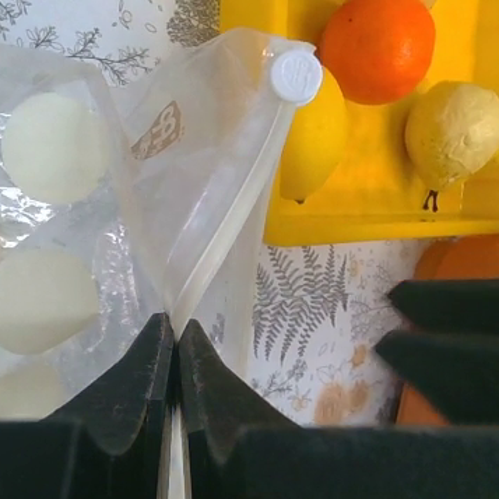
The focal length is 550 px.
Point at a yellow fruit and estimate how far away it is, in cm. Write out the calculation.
Location: (317, 137)
Endpoints: (297, 200), (336, 81)
Apparent size = sqrt((336 - 297)**2 + (200 - 81)**2) = 125 px
Physical size ~ 7.5 cm
Depth = focal length * physical size / apparent size = 550 * 7.5 / 125 = 33.0 cm
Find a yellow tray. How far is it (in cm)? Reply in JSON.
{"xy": [491, 13], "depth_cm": 52.9}
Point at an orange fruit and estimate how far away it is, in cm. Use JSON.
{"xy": [376, 48], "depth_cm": 36.0}
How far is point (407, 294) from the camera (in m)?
0.23
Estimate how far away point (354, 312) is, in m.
0.47
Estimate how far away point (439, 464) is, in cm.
3.2
